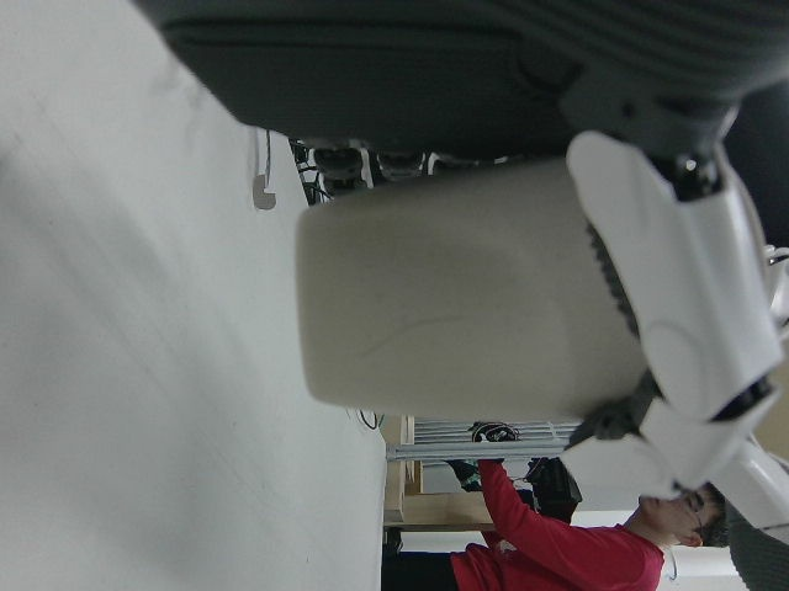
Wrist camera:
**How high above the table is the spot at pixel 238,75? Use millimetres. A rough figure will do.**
163 mm

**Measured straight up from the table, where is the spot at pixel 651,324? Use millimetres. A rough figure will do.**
222 mm

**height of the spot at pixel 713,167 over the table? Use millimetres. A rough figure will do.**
228 mm

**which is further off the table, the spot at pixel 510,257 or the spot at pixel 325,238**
The spot at pixel 510,257

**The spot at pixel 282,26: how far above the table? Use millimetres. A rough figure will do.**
172 mm

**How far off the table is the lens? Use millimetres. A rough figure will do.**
193 mm

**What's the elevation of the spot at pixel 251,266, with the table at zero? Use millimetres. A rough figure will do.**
0 mm

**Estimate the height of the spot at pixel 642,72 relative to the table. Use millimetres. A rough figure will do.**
214 mm

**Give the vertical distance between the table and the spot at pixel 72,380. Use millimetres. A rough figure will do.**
0 mm

